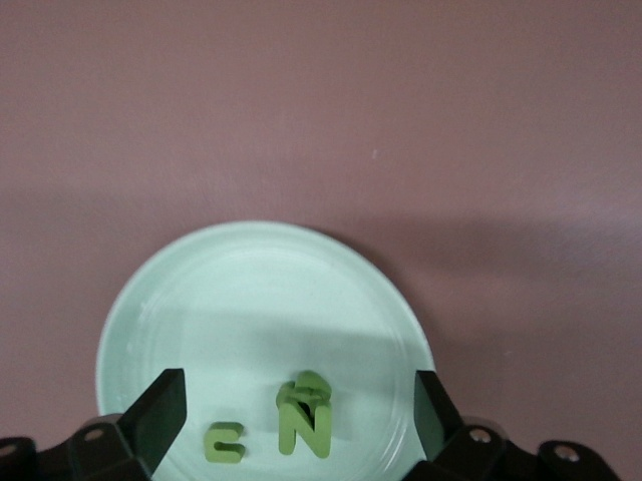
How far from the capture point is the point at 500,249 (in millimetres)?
225

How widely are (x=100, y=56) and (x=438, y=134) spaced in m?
0.216

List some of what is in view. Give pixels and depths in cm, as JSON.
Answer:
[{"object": "green plate", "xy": [202, 302], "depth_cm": 24.2}]

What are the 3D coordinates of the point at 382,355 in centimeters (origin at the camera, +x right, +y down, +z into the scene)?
(3.5, 6.6, 23.1)

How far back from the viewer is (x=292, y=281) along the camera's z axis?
23.5cm

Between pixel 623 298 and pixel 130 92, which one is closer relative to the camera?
pixel 623 298

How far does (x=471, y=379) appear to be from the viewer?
9.13 inches

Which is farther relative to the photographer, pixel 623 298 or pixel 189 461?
pixel 189 461

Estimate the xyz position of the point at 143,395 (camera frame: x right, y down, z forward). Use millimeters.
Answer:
(-59, 49, 127)

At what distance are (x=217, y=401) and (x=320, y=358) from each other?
7.4 cm

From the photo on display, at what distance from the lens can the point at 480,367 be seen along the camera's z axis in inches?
9.09

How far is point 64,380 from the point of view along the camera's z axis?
0.863 ft

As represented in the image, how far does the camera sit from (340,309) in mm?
233

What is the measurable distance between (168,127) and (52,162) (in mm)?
83

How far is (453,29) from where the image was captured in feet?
0.718

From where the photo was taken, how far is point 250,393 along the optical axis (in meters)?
0.245

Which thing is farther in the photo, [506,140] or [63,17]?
[63,17]

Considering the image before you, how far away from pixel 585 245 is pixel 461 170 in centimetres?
8.1
